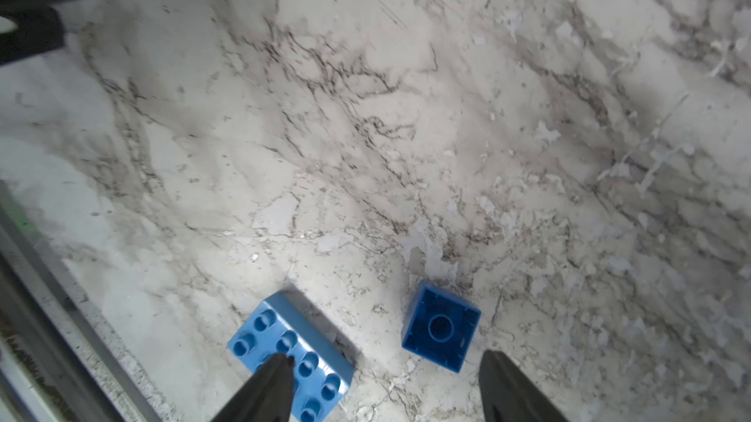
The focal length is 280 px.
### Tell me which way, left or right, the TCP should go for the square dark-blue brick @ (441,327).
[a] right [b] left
a

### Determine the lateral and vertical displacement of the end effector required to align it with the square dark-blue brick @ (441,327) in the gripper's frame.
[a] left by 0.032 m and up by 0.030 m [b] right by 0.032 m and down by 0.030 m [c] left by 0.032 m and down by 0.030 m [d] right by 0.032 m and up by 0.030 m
b

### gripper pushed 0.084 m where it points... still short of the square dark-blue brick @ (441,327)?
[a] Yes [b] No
b

